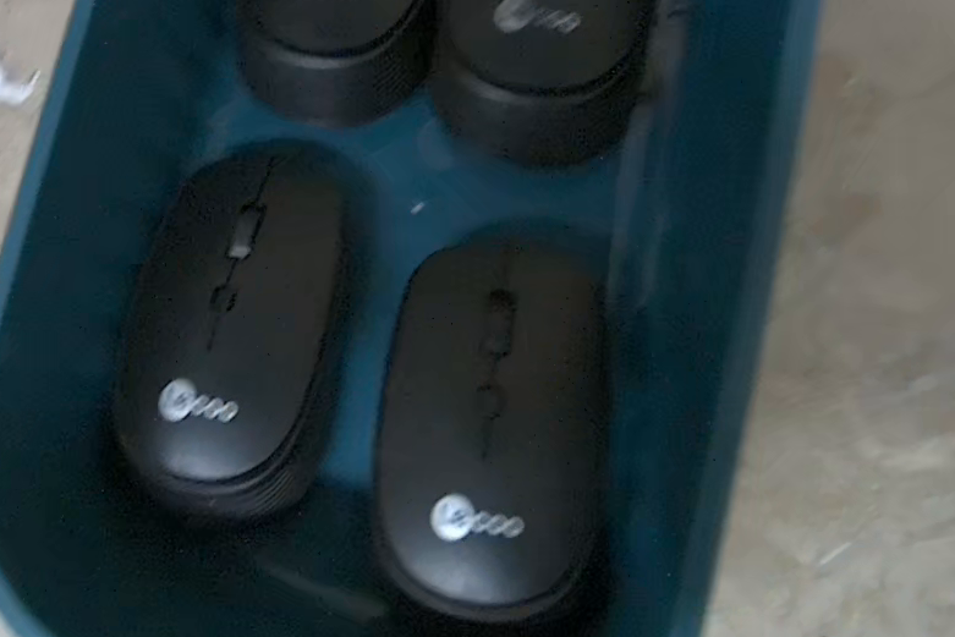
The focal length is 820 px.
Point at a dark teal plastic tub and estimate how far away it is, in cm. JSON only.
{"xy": [239, 633], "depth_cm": 20.3}
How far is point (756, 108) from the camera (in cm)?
17.8
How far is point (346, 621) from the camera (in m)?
0.222
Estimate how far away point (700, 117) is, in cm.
22.1
